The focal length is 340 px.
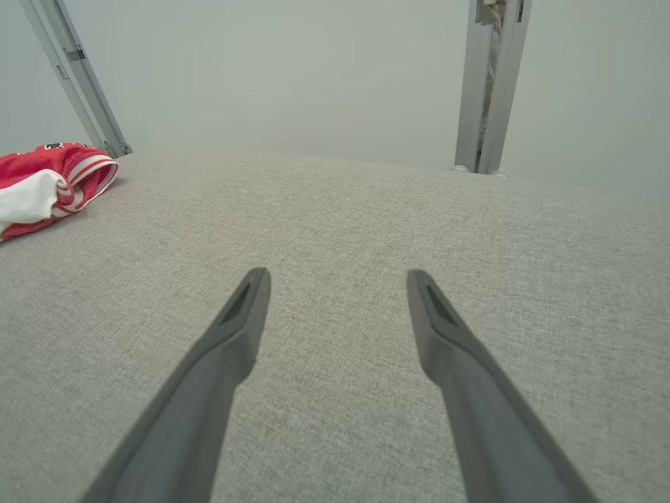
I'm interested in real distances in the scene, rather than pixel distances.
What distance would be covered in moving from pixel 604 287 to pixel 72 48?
1.237m

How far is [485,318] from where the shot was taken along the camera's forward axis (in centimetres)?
19.3

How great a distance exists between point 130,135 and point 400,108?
834mm

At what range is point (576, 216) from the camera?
269mm

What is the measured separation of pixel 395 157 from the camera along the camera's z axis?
682 millimetres

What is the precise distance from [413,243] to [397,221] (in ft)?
0.105

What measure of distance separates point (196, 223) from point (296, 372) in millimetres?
187

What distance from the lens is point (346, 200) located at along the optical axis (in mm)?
316

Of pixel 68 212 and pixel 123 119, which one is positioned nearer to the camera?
pixel 68 212

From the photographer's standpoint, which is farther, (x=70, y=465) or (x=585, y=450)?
(x=70, y=465)

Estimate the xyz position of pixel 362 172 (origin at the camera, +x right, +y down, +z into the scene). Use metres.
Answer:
(0.030, -0.086, 0.376)

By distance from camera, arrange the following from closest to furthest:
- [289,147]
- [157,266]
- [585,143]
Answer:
1. [157,266]
2. [585,143]
3. [289,147]

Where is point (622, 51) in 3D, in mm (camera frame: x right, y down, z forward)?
(377, -262, 446)

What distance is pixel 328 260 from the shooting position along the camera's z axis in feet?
0.814

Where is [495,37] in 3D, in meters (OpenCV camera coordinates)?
(0.236, -0.314, 0.506)

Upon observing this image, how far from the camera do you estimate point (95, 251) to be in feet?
0.976

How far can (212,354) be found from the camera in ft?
0.247

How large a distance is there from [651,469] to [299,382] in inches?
5.86

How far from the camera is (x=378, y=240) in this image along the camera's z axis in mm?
260

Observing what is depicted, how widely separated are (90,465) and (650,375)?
0.879ft

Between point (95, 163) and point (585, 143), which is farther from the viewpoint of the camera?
point (585, 143)

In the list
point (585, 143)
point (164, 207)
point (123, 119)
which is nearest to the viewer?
point (164, 207)

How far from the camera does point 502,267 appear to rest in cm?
22.4
